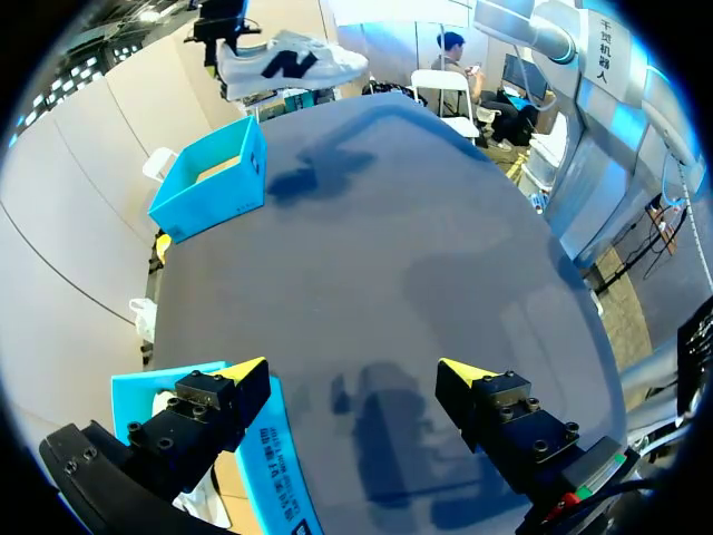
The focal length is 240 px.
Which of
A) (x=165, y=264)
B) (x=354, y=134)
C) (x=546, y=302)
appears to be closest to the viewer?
(x=546, y=302)

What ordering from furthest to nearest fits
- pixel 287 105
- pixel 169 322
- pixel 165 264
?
pixel 287 105 → pixel 165 264 → pixel 169 322

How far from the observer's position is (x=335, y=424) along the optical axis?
0.293m

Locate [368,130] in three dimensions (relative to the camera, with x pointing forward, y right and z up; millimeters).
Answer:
(680, 46, 471)

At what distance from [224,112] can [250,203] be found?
8.065 ft

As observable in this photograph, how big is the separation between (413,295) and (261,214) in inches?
15.74

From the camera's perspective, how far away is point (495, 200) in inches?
18.34

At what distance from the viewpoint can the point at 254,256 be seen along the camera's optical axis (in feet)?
1.530

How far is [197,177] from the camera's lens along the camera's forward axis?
69.8 cm

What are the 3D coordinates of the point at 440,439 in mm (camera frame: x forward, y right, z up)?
(260, 124, -240)

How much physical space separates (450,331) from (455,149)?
53.4cm

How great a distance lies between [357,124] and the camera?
717 mm

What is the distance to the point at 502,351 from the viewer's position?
309 mm

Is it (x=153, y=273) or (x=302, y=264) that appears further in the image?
(x=153, y=273)

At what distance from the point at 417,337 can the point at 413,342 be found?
0.010 m

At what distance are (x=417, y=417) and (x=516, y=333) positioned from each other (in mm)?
212

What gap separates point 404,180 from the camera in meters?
0.527

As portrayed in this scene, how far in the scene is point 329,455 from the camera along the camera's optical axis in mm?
268

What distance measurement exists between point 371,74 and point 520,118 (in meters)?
1.591

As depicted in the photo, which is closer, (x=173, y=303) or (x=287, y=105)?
(x=173, y=303)

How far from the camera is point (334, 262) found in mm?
432

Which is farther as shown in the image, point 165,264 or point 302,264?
point 165,264

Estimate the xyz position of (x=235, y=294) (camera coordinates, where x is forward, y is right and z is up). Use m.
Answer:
(0.426, -0.236, -0.043)
